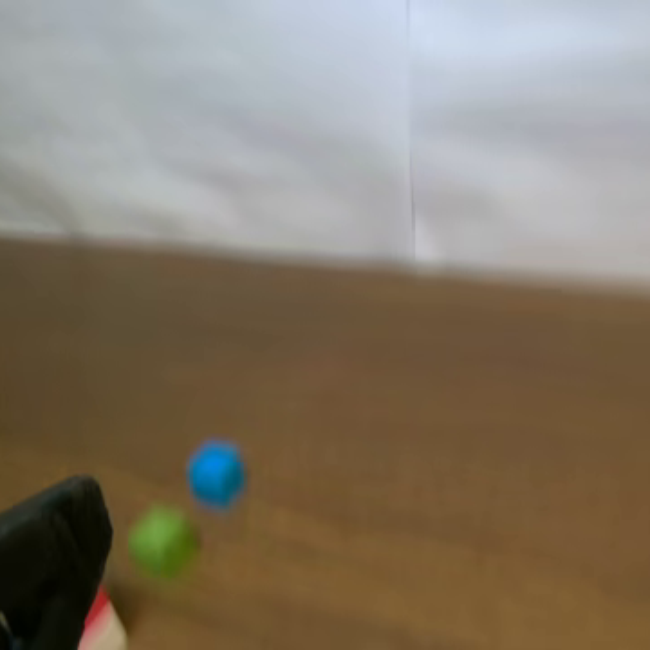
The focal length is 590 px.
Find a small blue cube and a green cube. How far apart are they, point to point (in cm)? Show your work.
Small blue cube: at (213, 466), depth ~ 39.1 cm
Green cube: at (161, 540), depth ~ 33.8 cm
Offset across the image ~ 3.4 cm
Depth offset = 39.1 - 33.8 = 5.3 cm
Distance = sqrt(offset across the image**2 + depth offset**2) = sqrt(3.4**2 + 5.3**2) = 6.3 cm
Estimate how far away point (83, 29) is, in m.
0.699
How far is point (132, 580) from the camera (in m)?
0.344
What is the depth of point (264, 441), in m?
0.453
